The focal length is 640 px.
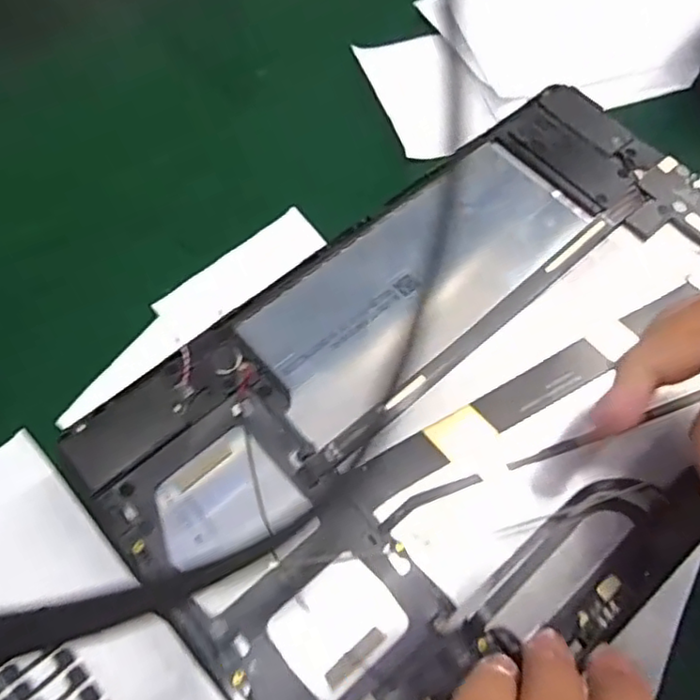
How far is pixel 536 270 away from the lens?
8.95 inches

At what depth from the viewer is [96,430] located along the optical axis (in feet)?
0.659

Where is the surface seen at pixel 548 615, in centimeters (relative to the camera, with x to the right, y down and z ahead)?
(5.6, 7.5, 17.7)

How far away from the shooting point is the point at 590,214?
0.786 ft

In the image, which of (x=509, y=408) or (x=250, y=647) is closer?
(x=250, y=647)

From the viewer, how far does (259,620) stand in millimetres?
177

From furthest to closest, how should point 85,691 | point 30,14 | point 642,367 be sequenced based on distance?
point 30,14 > point 85,691 > point 642,367

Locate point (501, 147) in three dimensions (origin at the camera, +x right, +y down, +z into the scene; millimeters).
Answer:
(60, -80, 255)

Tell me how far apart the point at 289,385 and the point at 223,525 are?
0.159ft

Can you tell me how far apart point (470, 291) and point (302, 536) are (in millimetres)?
101

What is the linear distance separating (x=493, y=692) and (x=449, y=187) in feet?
0.577

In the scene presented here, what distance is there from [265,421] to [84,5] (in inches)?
55.12

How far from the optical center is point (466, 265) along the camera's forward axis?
23.0 centimetres

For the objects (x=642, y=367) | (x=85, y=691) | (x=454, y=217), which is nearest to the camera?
(x=642, y=367)

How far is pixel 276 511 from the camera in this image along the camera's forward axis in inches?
7.49

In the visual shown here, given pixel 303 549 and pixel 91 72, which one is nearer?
pixel 303 549

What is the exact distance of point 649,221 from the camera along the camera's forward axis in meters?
0.238

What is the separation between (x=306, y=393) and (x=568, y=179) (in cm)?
13.3

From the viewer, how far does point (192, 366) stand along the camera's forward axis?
208mm

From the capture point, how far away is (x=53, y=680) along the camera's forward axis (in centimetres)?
19.0

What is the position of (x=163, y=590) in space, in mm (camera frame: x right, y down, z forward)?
(-54, 70, 183)

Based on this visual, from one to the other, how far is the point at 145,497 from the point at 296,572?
5.1cm

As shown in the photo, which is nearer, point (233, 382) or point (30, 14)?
point (233, 382)
